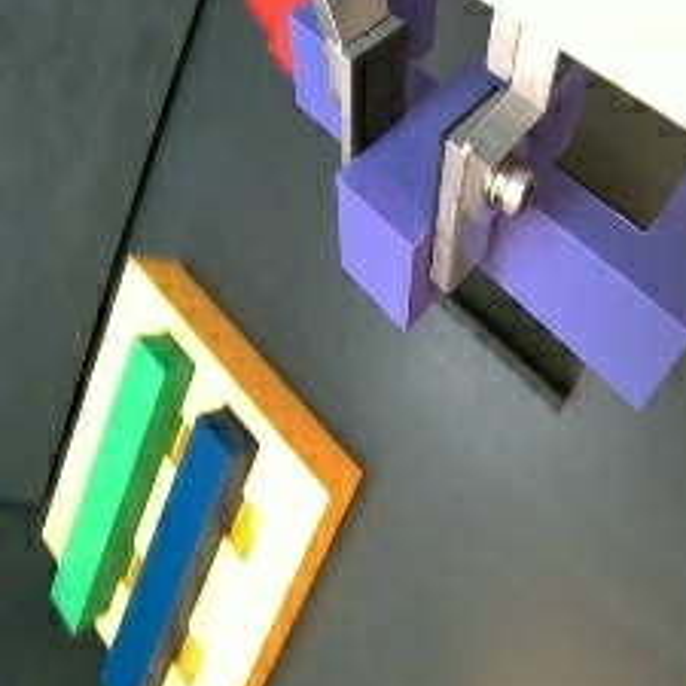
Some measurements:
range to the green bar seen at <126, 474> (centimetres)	36
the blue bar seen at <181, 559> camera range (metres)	0.34
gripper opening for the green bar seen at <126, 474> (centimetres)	5
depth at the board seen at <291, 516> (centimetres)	33
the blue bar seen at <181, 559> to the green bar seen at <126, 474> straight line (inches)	3
